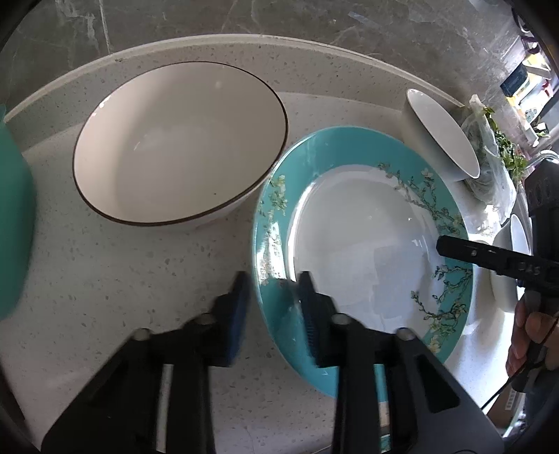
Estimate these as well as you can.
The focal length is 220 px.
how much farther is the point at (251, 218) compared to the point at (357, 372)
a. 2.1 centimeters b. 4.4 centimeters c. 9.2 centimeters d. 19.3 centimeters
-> c.
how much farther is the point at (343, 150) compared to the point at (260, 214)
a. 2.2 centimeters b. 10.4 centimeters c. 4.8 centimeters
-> c.
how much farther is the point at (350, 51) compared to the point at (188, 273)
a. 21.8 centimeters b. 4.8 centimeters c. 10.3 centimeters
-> b.
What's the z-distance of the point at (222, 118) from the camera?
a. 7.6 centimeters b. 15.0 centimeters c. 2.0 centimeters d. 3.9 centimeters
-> b.
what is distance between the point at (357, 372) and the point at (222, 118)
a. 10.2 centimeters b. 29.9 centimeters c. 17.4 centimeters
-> c.
